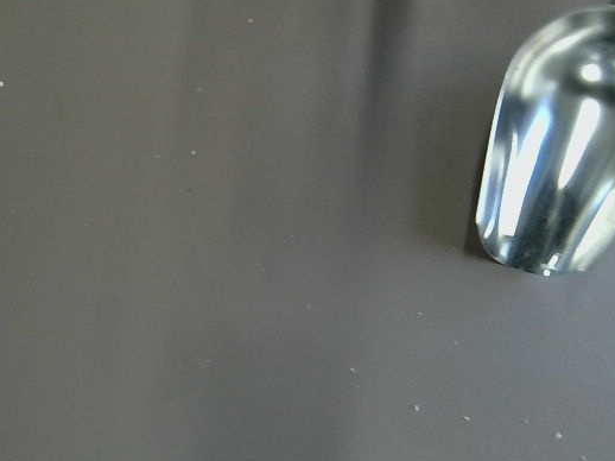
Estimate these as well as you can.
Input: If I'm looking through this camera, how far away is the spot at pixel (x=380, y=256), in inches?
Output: 13.3 in or so.
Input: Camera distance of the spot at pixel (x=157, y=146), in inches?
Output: It's about 14.0 in away.
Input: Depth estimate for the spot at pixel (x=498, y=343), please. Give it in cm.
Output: It's about 32.7 cm away.
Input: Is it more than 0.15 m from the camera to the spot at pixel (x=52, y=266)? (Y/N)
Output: Y.
